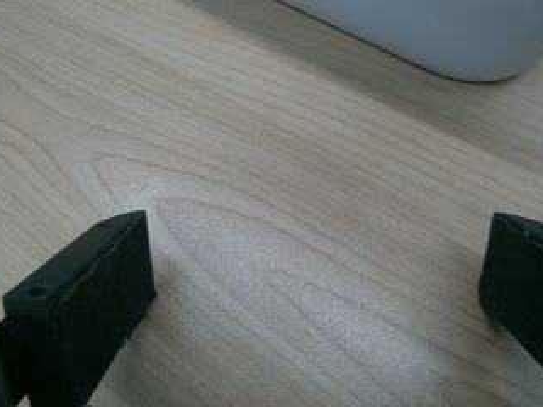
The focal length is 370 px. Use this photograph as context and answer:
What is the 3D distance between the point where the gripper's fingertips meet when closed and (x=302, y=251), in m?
0.012

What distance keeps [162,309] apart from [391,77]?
0.109 meters

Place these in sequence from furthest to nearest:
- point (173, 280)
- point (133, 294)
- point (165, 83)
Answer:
point (165, 83), point (173, 280), point (133, 294)

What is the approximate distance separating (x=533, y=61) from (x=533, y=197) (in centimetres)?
5.0

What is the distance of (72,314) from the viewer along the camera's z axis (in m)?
0.059

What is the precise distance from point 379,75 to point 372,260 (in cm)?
7.1

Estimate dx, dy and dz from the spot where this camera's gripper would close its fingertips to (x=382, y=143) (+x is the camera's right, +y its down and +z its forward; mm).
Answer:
(24, -26, 7)

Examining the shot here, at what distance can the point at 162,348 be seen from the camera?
0.093 meters

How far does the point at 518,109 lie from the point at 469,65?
0.024 m

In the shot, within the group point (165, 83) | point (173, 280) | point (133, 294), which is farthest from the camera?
point (165, 83)

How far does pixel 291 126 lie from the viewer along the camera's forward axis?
0.124 meters

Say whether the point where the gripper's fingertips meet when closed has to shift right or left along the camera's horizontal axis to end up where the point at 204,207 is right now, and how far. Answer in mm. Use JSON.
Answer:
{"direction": "left", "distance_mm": 32}

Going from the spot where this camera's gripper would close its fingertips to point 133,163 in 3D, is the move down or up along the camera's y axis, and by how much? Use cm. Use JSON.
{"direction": "up", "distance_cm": 1.9}

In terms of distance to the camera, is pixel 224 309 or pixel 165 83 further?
pixel 165 83

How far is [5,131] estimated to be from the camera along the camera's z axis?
126 millimetres

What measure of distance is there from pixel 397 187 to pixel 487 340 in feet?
0.156

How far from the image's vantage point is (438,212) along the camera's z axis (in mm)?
108

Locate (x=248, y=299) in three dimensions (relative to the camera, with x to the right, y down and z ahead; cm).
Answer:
(-0.6, 2.5, 9.8)

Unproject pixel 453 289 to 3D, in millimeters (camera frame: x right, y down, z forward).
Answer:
(49, 23, 97)

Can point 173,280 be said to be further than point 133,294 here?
Yes

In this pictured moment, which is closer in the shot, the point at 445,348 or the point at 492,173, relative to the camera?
the point at 445,348

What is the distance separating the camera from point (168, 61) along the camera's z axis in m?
0.140

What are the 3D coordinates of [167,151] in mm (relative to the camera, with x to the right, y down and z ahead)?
(-34, -17, 120)

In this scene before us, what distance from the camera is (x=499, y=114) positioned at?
12.4 centimetres

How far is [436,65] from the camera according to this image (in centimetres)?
12.7

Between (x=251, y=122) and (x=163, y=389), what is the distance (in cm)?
8.3

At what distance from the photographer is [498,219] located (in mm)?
77
